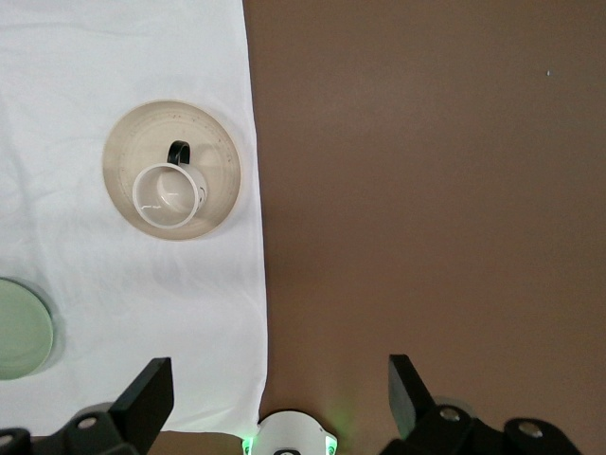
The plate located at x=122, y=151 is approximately 22.4 centimetres in width.
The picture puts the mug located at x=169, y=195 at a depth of 61.7 centimetres.
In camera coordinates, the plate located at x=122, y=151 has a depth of 59.7 centimetres.
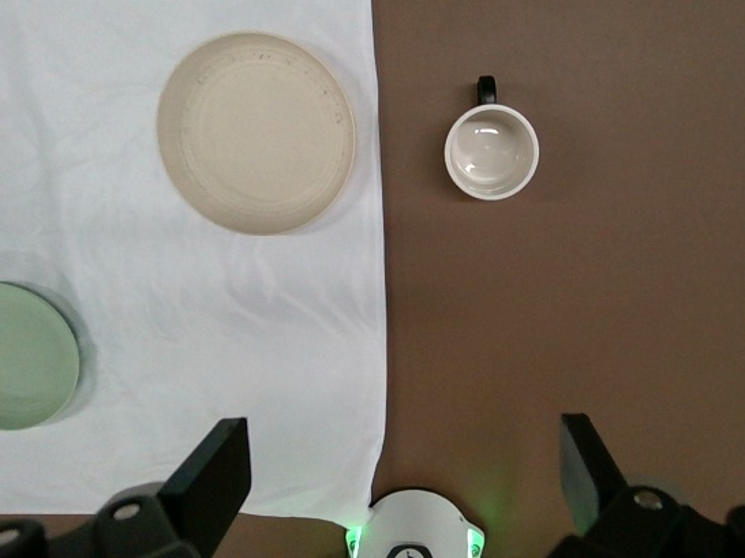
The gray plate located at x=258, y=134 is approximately 22.9 centimetres in width.
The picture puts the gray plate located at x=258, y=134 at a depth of 61.1 centimetres.
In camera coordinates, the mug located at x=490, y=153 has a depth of 60.5 centimetres.
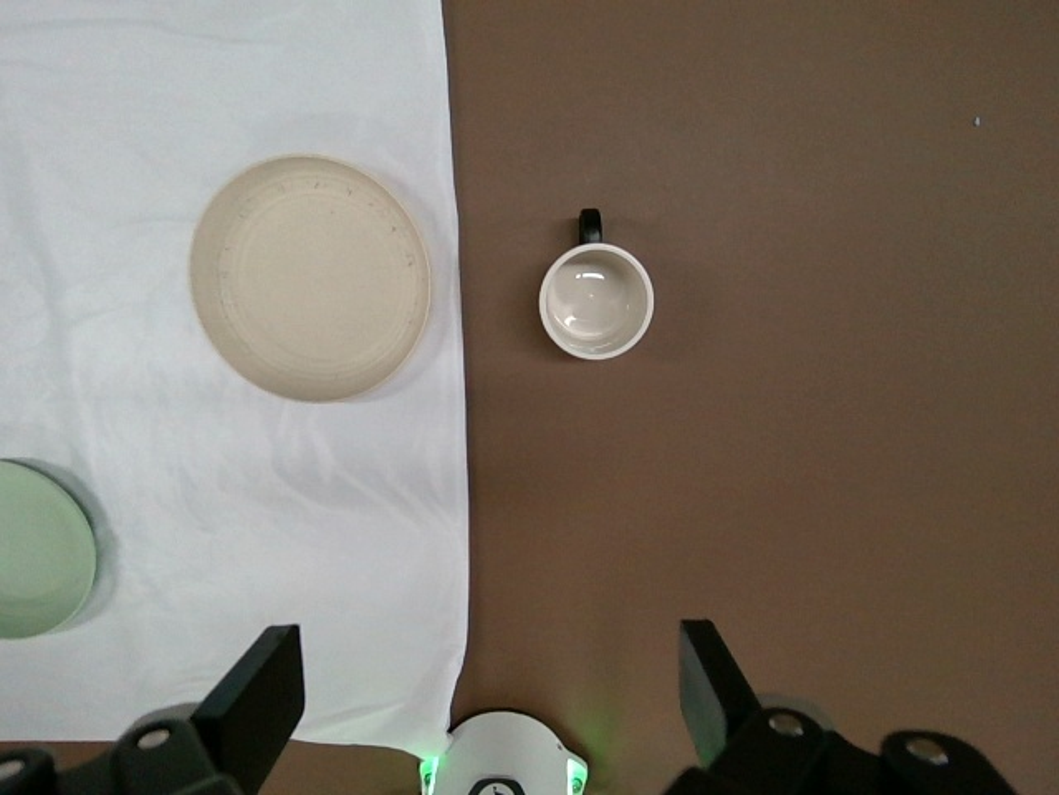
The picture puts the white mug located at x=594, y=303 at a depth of 60.4 centimetres.
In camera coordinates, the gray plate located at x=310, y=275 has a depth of 61.0 centimetres.
